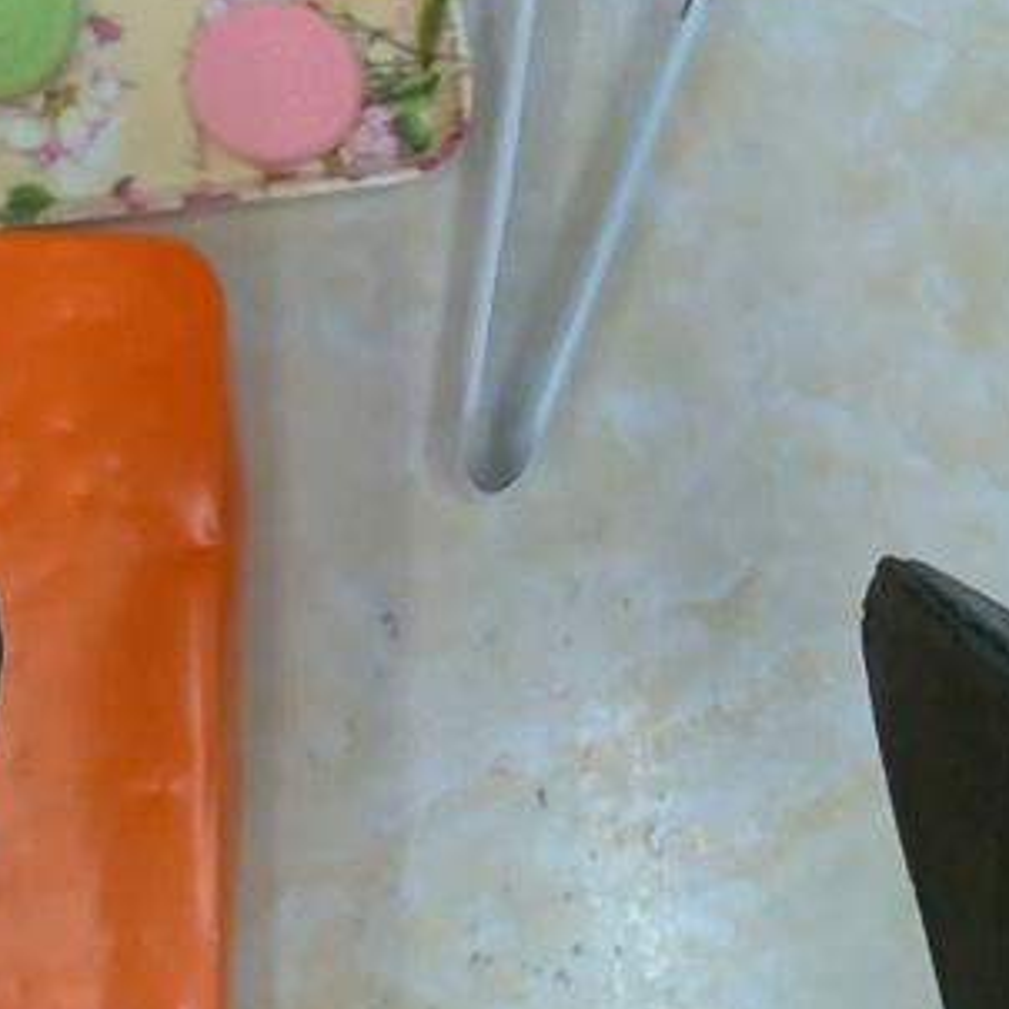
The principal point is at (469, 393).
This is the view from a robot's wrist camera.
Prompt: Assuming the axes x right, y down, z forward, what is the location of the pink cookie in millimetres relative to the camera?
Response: -50, -86, 376

